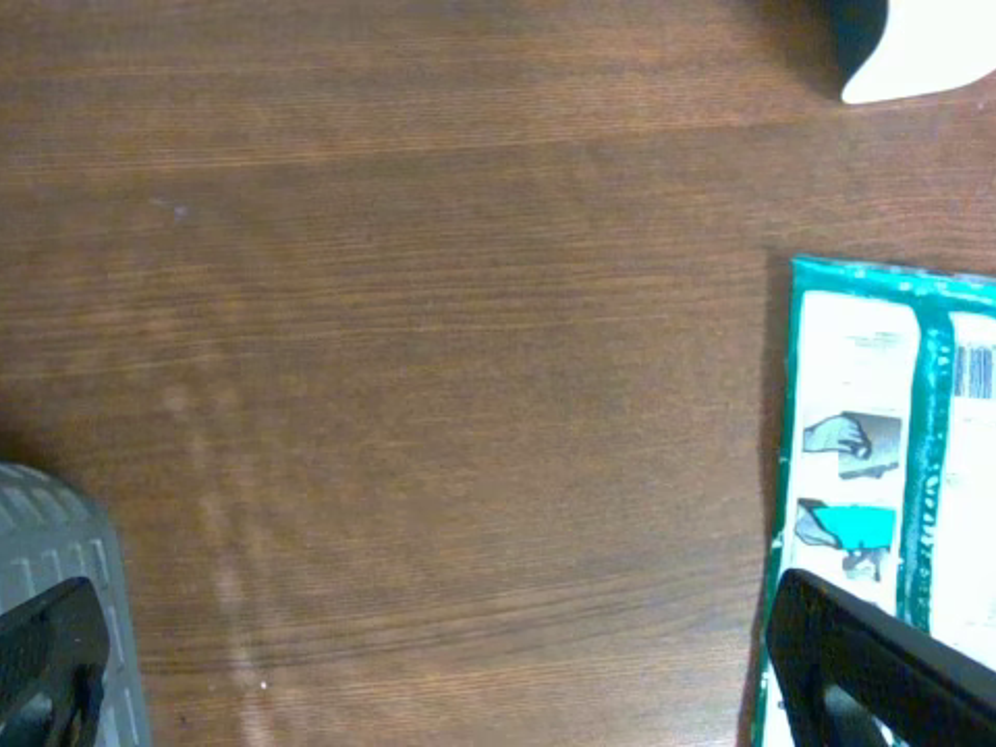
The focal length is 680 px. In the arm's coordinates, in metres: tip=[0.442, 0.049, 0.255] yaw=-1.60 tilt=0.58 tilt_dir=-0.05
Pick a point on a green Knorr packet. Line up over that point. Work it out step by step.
Green Knorr packet: at (918, 343)
Going straight down, the gripper lands at: (432, 500)
Gap right in the image ≈ 0.259 m
Gap up in the image ≈ 0.086 m
Image right, in the arm's axes = (cos(yaw), sin(yaw)) = (cos(-1.60), sin(-1.60)) = (-0.029, -1.000)
Image up, in the arm's axes = (-sin(yaw), cos(yaw)) = (1.000, -0.029)
Move = gap right * image right + gap up * image up = 0.259 * (-0.029, -1.000) + 0.086 * (1.000, -0.029) = (0.078, -0.261) m
Goal = tip + move = (0.442, 0.049) + (0.078, -0.261) = (0.520, -0.212) m
Distance to move = sqrt(0.078^2 + (-0.261)^2) = 0.272 m
Already lined up (within 0.02 m)? 0.272 >= 0.02, so no
